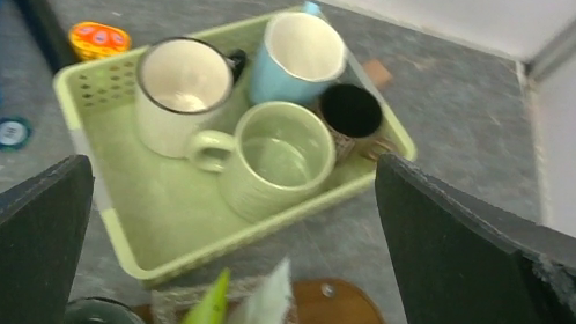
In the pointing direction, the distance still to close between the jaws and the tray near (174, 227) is 5.3 inches.
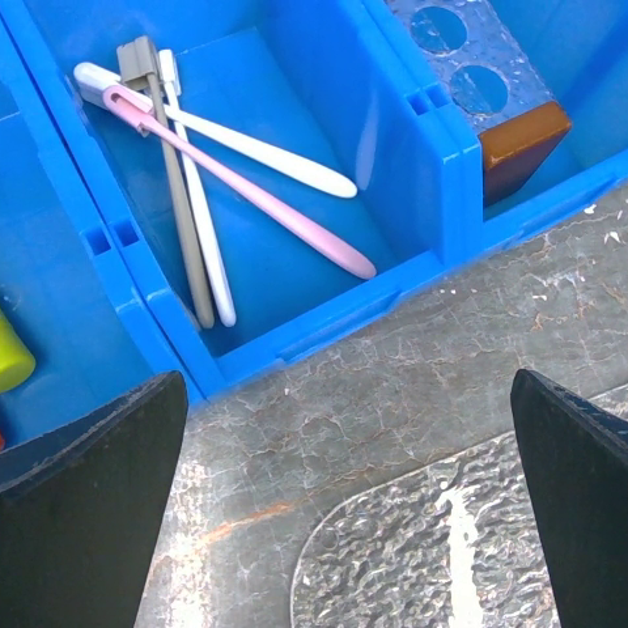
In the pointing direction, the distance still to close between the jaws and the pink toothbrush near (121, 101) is 8.9 inches.
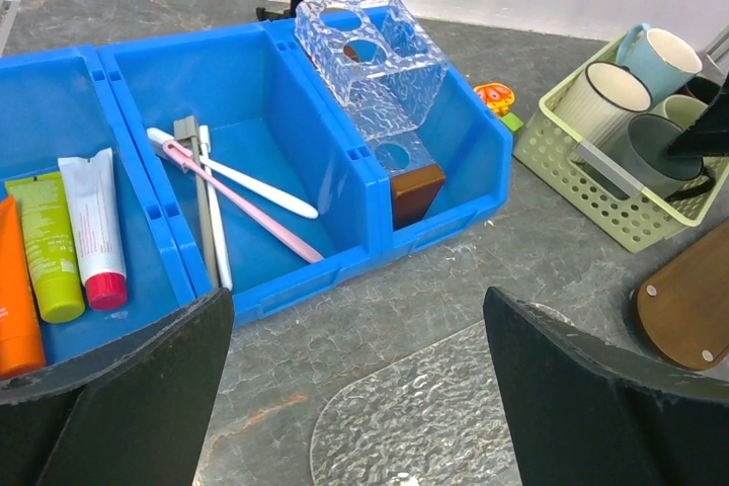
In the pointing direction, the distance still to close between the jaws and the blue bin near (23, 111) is 8.8 inches.
